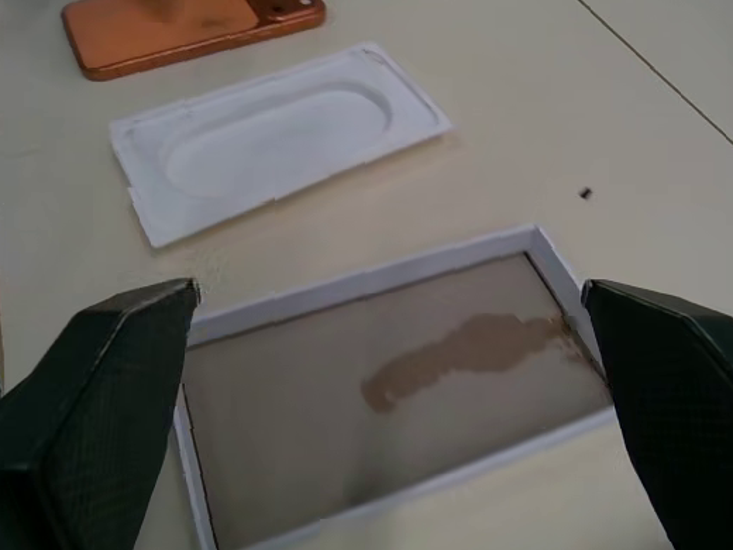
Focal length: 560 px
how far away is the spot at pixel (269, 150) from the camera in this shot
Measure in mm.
~310 mm
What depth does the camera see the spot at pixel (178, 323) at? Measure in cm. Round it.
~9 cm
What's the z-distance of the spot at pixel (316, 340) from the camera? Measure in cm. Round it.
~24 cm
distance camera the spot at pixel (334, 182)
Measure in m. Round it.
~0.30 m
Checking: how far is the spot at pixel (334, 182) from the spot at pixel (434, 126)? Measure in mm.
~72 mm
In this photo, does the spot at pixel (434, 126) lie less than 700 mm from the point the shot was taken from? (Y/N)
Y
